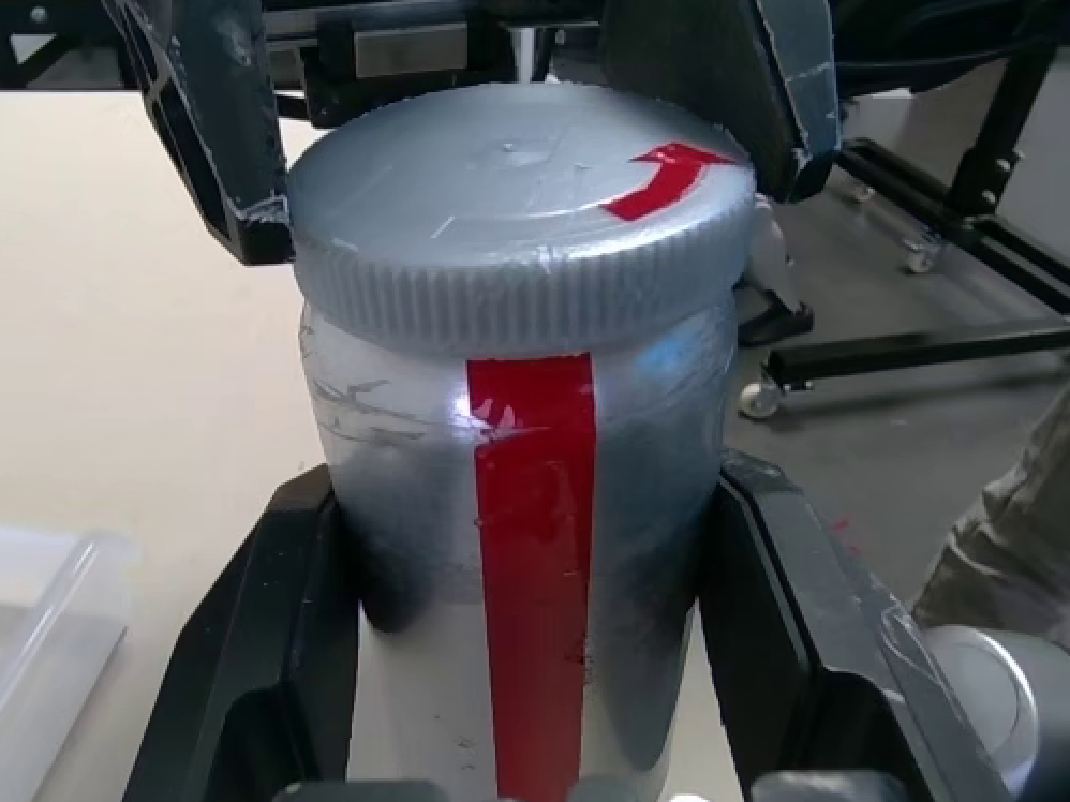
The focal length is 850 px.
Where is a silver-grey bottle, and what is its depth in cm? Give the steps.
Location: (515, 552)
Edge pixels: (319, 427), (716, 467)
Apparent size = √((716 - 319)² + (467 - 427)²) = 399 px
True size ≈ 4.5 cm
Distance from the camera = focal length × true size / apparent size = 850 × 4.5 / 399 = 9.6 cm
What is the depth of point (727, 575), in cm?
10.1
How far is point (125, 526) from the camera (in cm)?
29.7
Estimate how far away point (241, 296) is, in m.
0.425
